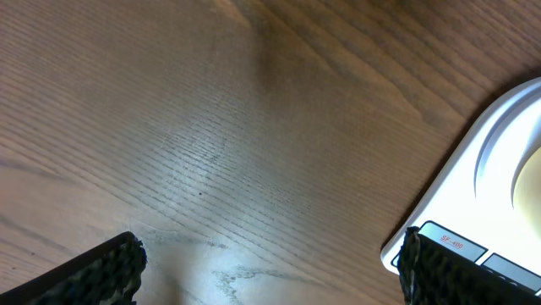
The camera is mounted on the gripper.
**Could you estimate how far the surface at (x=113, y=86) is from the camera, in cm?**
21.8 centimeters

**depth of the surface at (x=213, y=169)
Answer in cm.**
23.6 centimeters

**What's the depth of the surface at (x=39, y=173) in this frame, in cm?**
23.3 centimeters

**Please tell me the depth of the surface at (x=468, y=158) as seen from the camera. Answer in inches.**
8.7 inches

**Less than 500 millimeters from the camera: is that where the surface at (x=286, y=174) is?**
yes

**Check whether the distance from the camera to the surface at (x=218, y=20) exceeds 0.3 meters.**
no

